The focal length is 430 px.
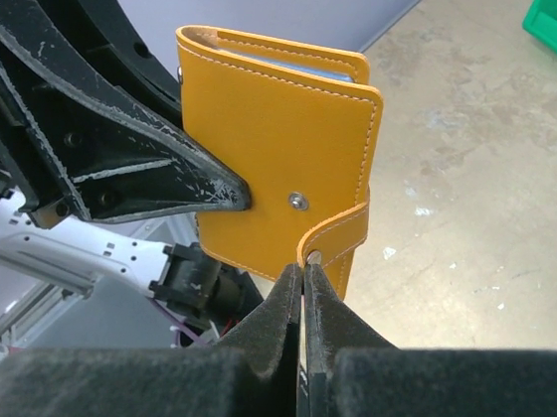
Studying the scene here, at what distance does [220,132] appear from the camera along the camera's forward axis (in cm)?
16.9

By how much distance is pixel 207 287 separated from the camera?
0.544 meters

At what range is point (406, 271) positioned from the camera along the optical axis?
1.734 feet

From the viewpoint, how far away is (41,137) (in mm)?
183

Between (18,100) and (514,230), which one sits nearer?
(18,100)

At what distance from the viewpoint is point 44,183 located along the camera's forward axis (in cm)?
19.7

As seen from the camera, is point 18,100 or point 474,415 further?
point 18,100

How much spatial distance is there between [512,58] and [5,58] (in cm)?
62.3

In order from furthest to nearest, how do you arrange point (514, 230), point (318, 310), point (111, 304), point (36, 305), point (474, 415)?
point (36, 305) → point (111, 304) → point (514, 230) → point (318, 310) → point (474, 415)

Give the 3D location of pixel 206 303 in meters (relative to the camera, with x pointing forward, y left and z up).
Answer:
(0.549, 0.090, -0.120)

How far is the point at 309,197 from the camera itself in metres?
0.164

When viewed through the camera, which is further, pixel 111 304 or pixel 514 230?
pixel 111 304

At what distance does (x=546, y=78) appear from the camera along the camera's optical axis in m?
0.548

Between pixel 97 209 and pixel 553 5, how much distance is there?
2.045 feet

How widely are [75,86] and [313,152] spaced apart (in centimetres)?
9.4

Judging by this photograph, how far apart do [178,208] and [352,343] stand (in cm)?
12.7

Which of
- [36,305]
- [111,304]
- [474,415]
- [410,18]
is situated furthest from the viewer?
[36,305]

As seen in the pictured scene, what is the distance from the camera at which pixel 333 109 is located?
141 mm

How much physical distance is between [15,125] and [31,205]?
34mm

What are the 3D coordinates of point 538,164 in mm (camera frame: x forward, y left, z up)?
(501, -314, 54)

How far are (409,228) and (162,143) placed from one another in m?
0.440

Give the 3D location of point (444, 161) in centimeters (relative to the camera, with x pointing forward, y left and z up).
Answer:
(57.3, -22.4, 6.4)

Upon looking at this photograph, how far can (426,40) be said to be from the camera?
69.9cm
